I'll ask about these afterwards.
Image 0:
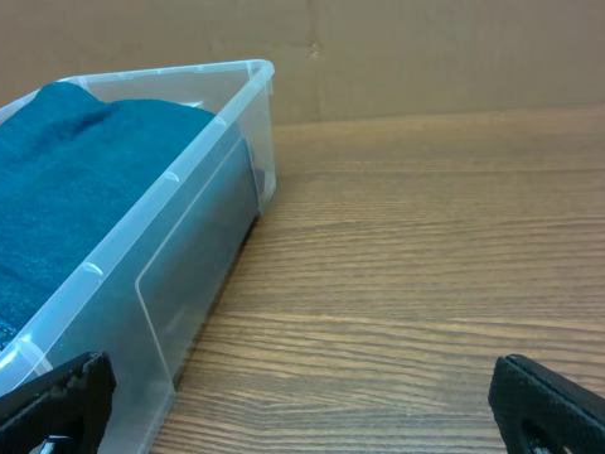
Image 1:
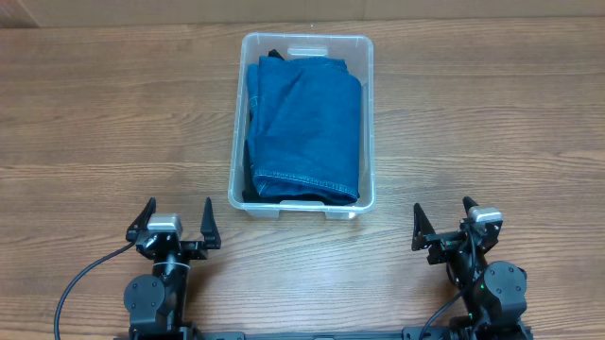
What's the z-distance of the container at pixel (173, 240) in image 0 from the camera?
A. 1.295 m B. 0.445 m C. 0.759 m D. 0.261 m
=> D.
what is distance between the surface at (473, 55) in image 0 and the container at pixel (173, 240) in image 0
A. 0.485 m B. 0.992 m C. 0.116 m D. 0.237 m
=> A.
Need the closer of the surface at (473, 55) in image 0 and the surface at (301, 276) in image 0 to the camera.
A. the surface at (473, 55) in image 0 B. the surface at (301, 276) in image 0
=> B.
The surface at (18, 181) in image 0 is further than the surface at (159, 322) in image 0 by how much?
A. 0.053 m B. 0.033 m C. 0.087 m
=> C.
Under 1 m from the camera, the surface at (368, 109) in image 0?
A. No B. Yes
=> B.
